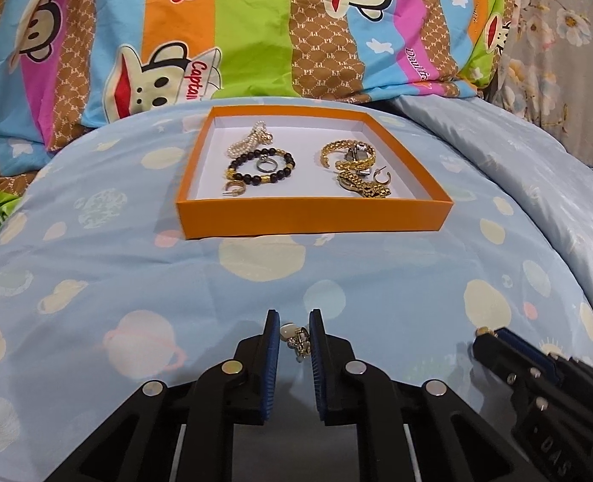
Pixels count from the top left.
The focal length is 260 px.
Distance, the point at (378, 422) to the point at (183, 120) in cm? 36.1
At what distance from the camera does the point at (378, 422) appear in cm? 5.1
So how far is the point at (136, 355) from the point at (248, 176) in cm? 16.5
For my depth test, please say which of the point at (348, 242) and the point at (122, 430) is the farther object. point at (348, 242)
How far off is the point at (491, 145) from whoever took this picture in cm? 32.8
distance camera the point at (136, 355)
Use cm. 11.1
I want to know how far the point at (183, 120) is from the camera. Use cm. 29.7
Give me the range from the camera to the point at (248, 176). Use cm. 21.9
